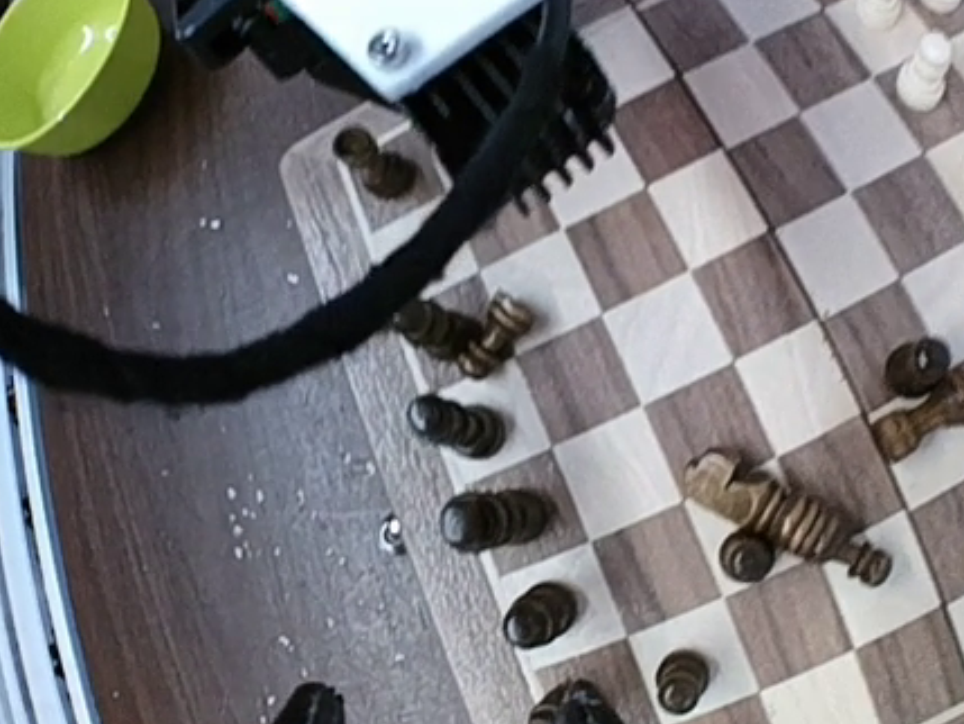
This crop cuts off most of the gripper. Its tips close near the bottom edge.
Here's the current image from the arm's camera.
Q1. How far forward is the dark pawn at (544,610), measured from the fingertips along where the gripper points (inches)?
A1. around 2.9in

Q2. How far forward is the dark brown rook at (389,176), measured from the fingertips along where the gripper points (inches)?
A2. around 7.5in

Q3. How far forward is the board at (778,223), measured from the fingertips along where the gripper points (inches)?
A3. around 5.7in

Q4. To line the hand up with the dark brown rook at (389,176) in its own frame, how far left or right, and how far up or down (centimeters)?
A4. 1.7cm left; 2.4cm up

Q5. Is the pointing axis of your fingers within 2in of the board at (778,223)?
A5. no

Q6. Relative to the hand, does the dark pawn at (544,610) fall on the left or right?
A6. right

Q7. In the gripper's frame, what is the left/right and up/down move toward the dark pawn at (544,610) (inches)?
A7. 1.0in right; 2.3in down

